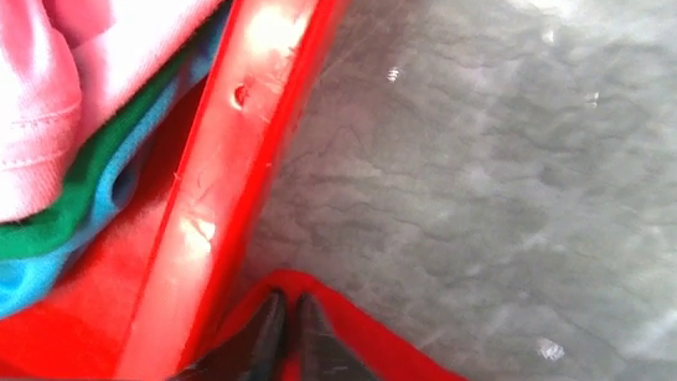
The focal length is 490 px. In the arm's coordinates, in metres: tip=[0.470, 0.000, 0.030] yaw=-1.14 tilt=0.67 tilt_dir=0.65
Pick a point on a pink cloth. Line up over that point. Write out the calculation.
Pink cloth: at (39, 36)
Spot straight below the gripper: (302, 287)
Error right in the image ~ -0.044 m
Error up in the image ~ 0.071 m
Image right, in the arm's axes = (cos(yaw), sin(yaw)) = (cos(-1.14), sin(-1.14)) = (0.418, -0.909)
Image up, in the arm's axes = (-sin(yaw), cos(yaw)) = (0.909, 0.418)
Move = error right * image right + error up * image up = -0.044 * (0.418, -0.909) + 0.071 * (0.909, 0.418) = (0.046, 0.070) m
Goal = tip + move = (0.470, 0.000) + (0.046, 0.070) = (0.516, 0.070) m
Distance to move = sqrt(0.046**2 + 0.070**2) = 0.084 m
Already lined up (within 0.02 m)? 0.084 >= 0.02, so no
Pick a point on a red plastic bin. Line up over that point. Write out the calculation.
Red plastic bin: at (119, 315)
Spot straight below the gripper: (302, 287)
Error right in the image ~ -0.070 m
Error up in the image ~ -0.015 m
Image right, in the arm's axes = (cos(yaw), sin(yaw)) = (cos(-1.14), sin(-1.14)) = (0.418, -0.909)
Image up, in the arm's axes = (-sin(yaw), cos(yaw)) = (0.909, 0.418)
Move = error right * image right + error up * image up = -0.070 * (0.418, -0.909) + (-0.015) * (0.909, 0.418) = (-0.043, 0.057) m
Goal = tip + move = (0.470, 0.000) + (-0.043, 0.057) = (0.427, 0.057) m
Distance to move = sqrt((-0.043)**2 + 0.057**2) = 0.071 m
Already lined up (within 0.02 m)? 0.071 >= 0.02, so no
